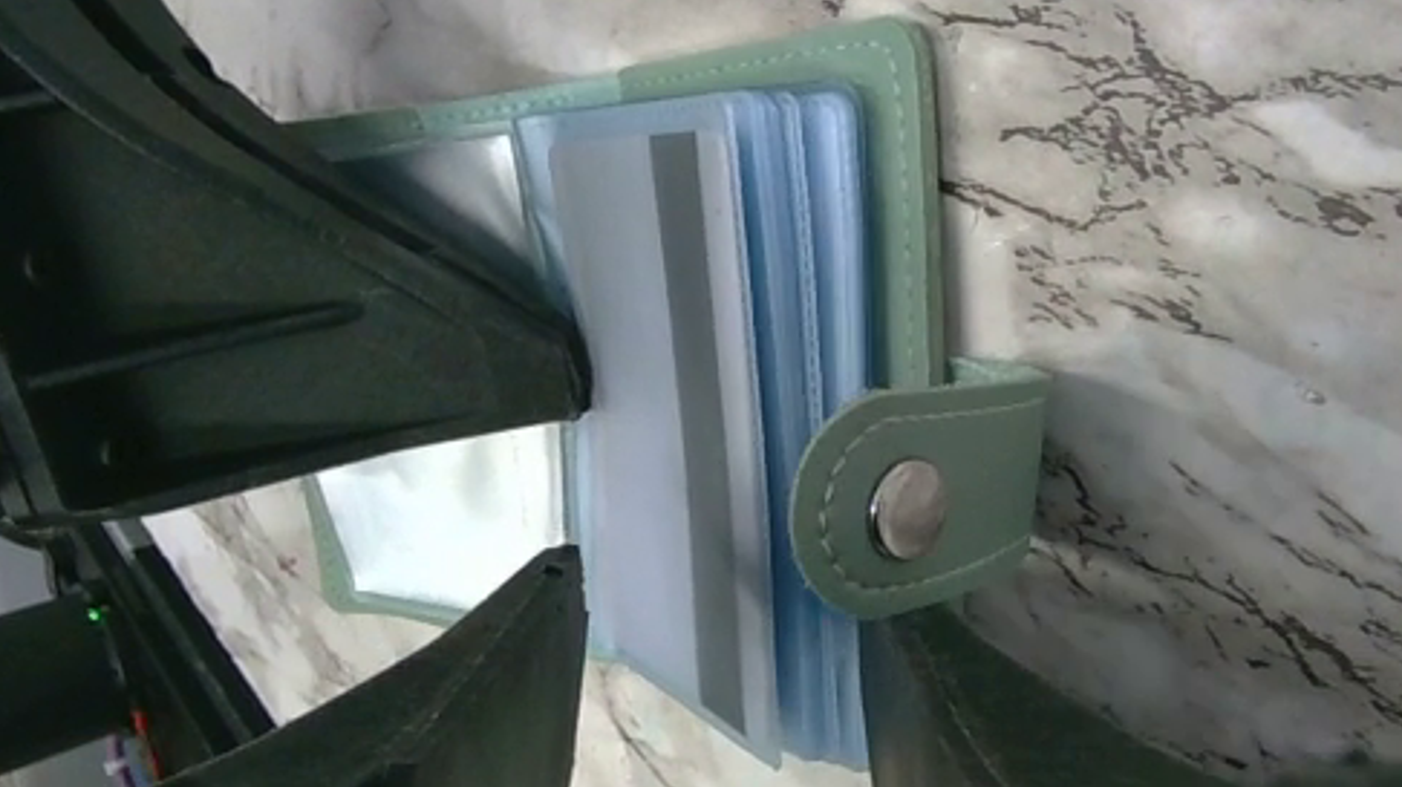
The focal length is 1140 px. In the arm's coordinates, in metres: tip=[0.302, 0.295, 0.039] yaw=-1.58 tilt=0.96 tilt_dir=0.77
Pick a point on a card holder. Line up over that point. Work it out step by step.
Card holder: pixel (962, 419)
Spot straight below the gripper: (778, 551)
Error right in the image ≈ 0.036 m
Error up in the image ≈ 0.026 m
Image right, in the arm's axes = (cos(yaw), sin(yaw)) = (cos(-1.58), sin(-1.58)) = (-0.009, -1.000)
Image up, in the arm's axes = (-sin(yaw), cos(yaw)) = (1.000, -0.009)
Move = error right · image right + error up · image up = 0.036 · (-0.009, -1.000) + 0.026 · (1.000, -0.009) = (0.026, -0.036) m
New position = tip + move = (0.302, 0.295) + (0.026, -0.036) = (0.328, 0.259) m
Distance to move = √(0.026² + (-0.036)²) = 0.044 m
Lined up before moving (within 0.02 m)? 0.044 ≥ 0.02, so no
